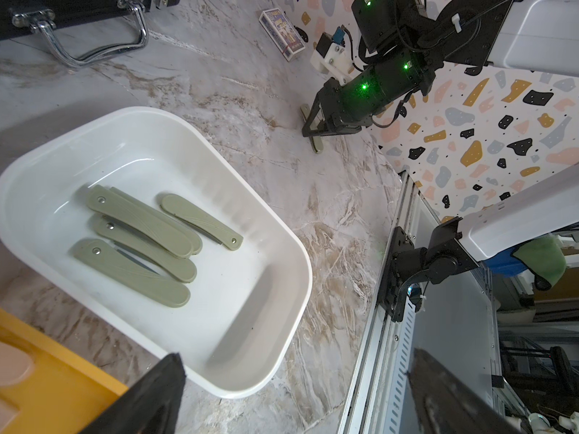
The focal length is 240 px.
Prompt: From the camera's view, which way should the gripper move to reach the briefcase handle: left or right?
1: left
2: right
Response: 1

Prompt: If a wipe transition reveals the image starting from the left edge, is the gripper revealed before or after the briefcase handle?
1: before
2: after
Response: 2

